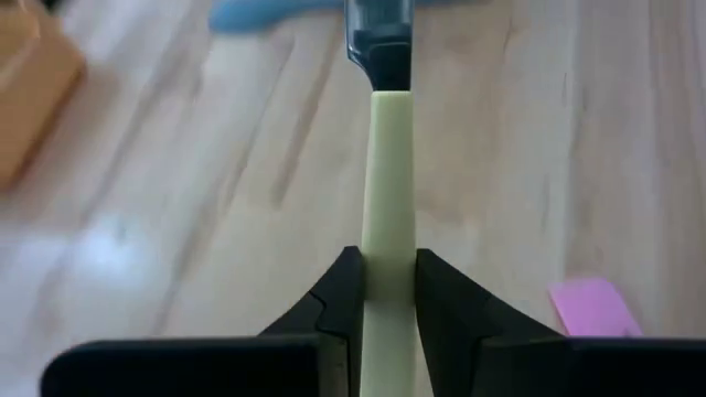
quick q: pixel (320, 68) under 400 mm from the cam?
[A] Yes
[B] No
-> [A]
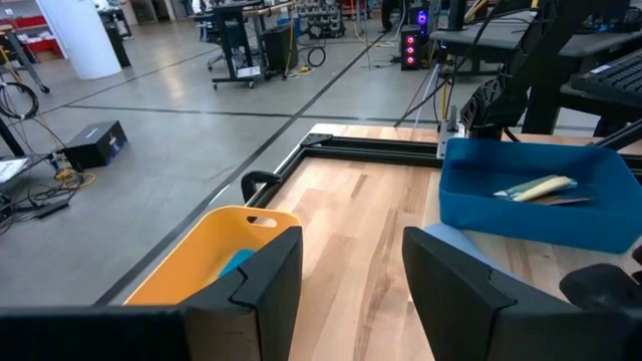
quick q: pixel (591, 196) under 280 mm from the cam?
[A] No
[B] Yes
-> [A]
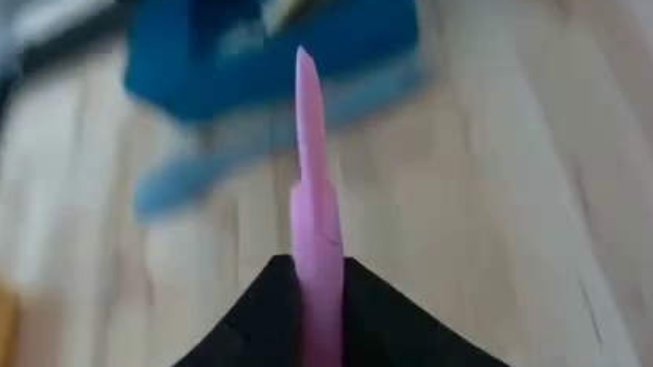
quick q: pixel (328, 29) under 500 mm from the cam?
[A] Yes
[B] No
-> [A]
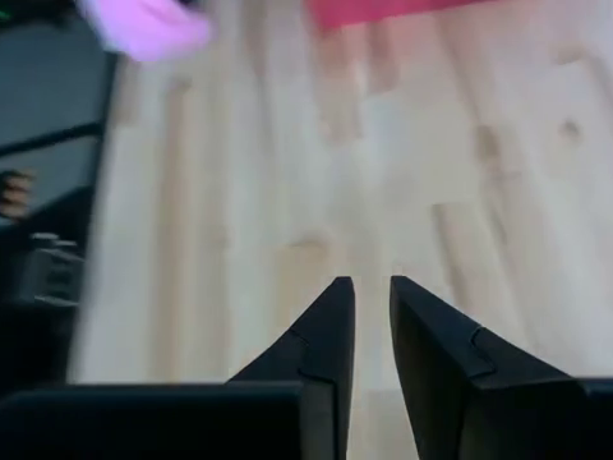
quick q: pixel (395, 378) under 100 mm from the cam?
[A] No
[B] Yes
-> [A]
